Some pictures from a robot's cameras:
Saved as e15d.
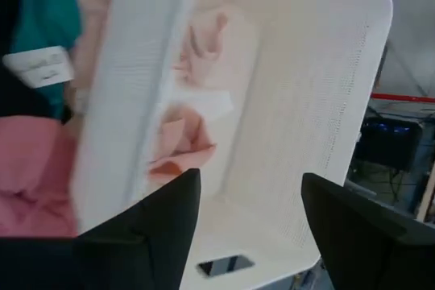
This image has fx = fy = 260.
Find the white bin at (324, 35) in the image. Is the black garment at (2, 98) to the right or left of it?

Left

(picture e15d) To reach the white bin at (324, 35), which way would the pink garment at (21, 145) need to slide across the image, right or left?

Right

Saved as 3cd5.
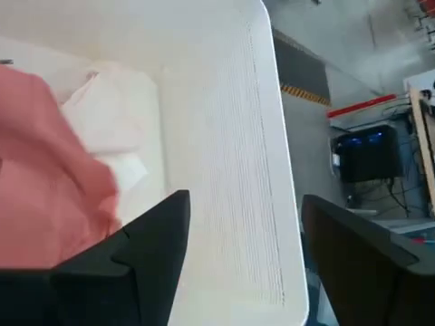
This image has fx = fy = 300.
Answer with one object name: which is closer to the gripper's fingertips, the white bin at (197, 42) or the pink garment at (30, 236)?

The pink garment

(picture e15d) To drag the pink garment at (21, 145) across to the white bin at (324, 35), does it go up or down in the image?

Up

